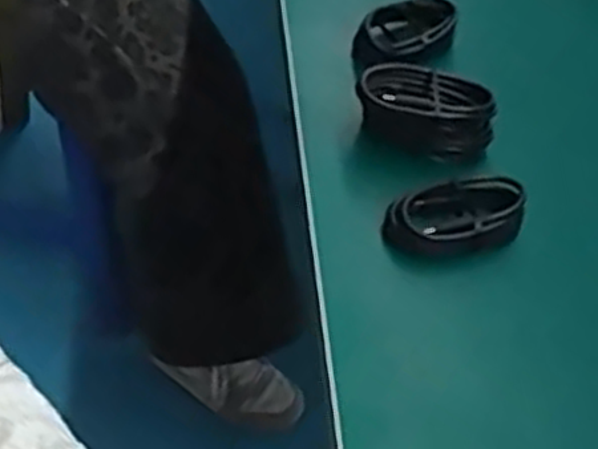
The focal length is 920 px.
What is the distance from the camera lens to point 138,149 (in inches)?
36.52

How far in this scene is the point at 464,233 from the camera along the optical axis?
472 millimetres

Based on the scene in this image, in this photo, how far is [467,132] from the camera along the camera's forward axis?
0.519 m

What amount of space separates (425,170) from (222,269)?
53.0cm

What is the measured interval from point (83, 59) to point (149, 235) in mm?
232

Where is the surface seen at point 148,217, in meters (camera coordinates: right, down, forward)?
(-0.168, -0.008, 1.023)

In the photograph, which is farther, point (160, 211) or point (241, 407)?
point (241, 407)

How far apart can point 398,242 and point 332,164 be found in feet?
0.225

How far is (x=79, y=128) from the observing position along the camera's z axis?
938 mm

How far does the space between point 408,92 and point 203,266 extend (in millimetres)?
554

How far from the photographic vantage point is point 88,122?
0.929 metres

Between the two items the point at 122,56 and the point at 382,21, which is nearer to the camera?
the point at 382,21

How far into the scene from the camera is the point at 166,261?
1036 mm

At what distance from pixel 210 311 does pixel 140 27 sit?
13.39 inches

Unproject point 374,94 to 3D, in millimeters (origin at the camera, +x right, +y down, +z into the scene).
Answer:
(42, -72, 512)

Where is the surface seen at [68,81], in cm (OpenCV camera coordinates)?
(-22.6, -14.0, 89.7)

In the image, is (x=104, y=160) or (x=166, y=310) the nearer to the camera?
(x=104, y=160)

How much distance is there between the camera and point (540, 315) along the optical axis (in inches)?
18.55

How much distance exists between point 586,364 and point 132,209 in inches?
25.84

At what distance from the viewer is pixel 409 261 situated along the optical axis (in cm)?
48.5

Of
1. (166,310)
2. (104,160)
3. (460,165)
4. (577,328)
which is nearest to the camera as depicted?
(577,328)

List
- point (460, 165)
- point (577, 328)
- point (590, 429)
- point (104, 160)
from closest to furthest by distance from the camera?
1. point (590, 429)
2. point (577, 328)
3. point (460, 165)
4. point (104, 160)

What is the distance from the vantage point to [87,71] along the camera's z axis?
2.900ft
